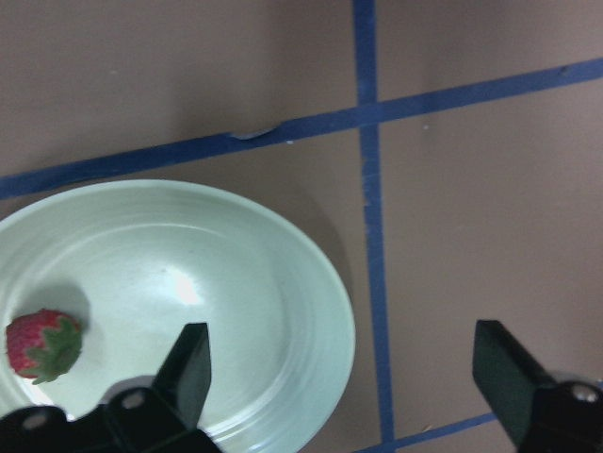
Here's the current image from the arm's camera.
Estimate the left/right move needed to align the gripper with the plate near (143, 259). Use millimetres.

It comes to 90 mm left.

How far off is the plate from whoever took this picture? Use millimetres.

Roughly 207 mm.

